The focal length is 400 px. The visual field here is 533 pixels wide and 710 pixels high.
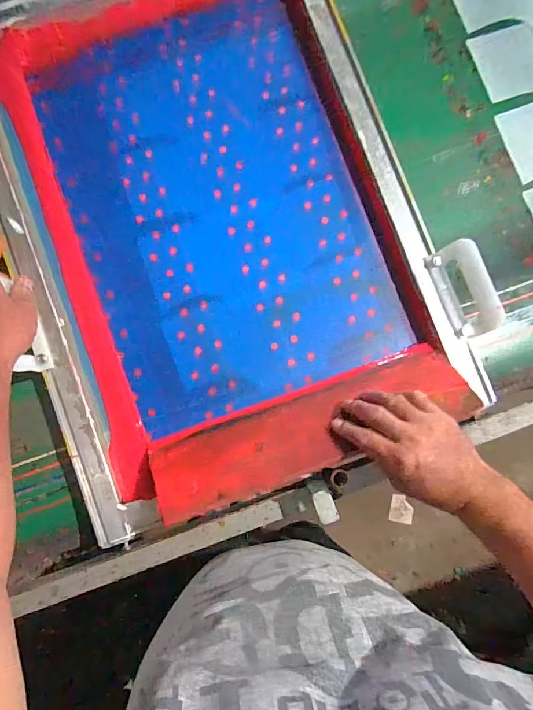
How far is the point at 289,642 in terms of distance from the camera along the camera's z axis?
297mm

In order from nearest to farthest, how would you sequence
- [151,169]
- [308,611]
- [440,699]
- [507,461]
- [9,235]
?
[440,699], [308,611], [9,235], [151,169], [507,461]

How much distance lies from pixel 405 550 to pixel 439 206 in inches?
49.81

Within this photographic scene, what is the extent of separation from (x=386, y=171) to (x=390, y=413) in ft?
1.13

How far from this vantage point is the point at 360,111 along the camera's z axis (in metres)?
0.61

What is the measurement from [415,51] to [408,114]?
3.86 inches

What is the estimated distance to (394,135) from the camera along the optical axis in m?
0.65

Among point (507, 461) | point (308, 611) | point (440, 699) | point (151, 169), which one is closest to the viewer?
point (440, 699)

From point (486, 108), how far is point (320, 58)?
0.821 ft

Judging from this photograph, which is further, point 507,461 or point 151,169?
point 507,461

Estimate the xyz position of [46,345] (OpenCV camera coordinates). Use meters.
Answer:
(-0.278, -0.009, 0.491)

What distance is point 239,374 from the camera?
0.54 metres

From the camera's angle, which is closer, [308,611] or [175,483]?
[308,611]

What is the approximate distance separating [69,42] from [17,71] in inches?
3.33

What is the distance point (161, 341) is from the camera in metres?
0.54

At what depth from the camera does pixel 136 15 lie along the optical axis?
2.040ft

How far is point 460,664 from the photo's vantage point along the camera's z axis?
263 mm

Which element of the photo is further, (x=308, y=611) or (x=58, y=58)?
(x=58, y=58)

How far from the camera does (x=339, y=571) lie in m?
0.38

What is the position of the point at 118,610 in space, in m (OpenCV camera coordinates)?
(-0.209, 0.362, 0.514)

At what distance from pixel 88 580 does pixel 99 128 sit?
24.56 inches

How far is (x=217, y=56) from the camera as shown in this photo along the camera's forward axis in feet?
2.08

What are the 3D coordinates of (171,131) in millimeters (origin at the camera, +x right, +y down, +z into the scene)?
(-138, -310, 601)
